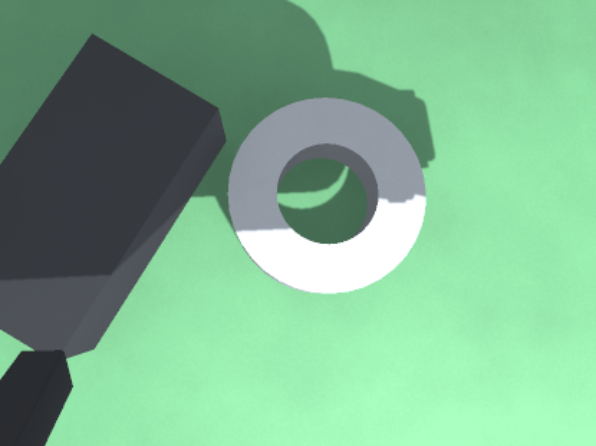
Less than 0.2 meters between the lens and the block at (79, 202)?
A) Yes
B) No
A
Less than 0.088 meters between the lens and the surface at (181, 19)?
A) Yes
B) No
B
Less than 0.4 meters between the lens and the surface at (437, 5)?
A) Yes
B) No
A
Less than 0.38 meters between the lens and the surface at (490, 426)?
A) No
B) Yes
B
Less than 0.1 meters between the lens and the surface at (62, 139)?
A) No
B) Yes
A
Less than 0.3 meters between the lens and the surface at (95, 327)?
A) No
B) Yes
B
